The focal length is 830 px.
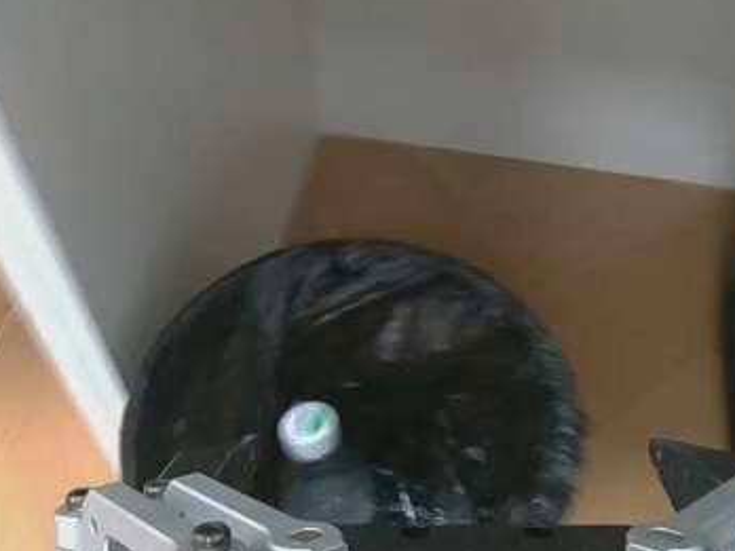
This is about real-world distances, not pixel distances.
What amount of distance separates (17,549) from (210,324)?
32.3cm

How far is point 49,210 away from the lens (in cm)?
38.5

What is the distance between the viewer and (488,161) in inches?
36.74

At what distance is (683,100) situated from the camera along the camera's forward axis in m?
0.832

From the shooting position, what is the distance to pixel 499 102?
88.3 centimetres

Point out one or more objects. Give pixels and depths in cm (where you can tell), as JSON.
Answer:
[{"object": "round black bin", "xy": [387, 366]}, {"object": "small pale cap", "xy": [313, 431]}, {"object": "white panel", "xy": [70, 70], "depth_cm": 38.5}]

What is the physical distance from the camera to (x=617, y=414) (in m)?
0.748

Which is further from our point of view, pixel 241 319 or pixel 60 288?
pixel 241 319

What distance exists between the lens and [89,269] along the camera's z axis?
1.425ft

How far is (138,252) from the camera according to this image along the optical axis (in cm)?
49.3

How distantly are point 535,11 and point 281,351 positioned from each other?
0.452 m

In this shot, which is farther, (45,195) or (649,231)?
(649,231)

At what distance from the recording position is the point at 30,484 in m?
0.705

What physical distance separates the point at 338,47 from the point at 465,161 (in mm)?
191

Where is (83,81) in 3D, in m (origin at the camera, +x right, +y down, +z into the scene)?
(-0.134, -0.092, 0.398)

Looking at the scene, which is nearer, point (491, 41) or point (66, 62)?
point (66, 62)

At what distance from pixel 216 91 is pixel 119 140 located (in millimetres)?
151

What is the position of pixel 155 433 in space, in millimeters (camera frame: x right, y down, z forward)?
(-112, 84, 449)
